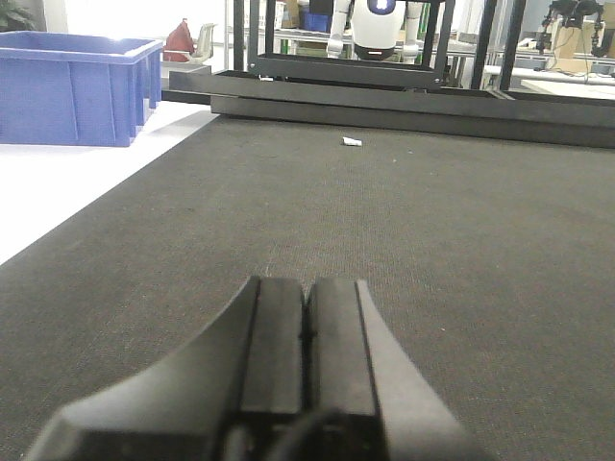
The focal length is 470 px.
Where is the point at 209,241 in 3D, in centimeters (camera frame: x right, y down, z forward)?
(-8.7, 3.3, 47.5)

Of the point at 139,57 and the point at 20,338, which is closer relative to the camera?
the point at 20,338

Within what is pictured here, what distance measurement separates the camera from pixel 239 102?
1002mm

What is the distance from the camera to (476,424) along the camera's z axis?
10.83 inches

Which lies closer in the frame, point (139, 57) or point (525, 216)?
point (525, 216)

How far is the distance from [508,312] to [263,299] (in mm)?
339

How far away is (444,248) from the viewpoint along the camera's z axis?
489mm

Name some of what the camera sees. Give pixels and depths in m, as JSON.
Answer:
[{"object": "blue plastic bin", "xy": [72, 86], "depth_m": 0.809}]

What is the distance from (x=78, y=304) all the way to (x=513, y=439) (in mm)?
306

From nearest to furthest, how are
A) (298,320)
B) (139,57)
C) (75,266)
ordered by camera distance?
1. (298,320)
2. (75,266)
3. (139,57)

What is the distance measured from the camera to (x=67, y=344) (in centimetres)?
31.8

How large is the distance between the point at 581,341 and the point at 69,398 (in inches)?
13.87

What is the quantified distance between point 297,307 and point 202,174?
0.591m

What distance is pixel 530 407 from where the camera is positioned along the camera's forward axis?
0.289 meters

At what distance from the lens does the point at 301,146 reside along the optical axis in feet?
2.738

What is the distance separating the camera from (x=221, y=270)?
1.384 feet

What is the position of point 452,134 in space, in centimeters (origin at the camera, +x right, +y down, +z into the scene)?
(31.9, -15.2, 97.5)

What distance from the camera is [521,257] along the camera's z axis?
1.569 feet
